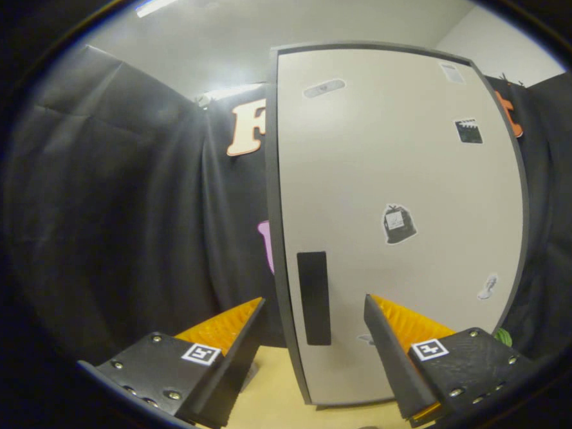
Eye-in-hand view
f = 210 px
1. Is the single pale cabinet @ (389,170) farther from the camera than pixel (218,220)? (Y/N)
N
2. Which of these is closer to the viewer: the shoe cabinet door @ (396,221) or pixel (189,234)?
The shoe cabinet door @ (396,221)
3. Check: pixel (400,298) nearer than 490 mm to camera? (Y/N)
Y
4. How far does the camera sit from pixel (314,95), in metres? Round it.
0.24 m
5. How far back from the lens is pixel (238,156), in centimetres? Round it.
87 cm
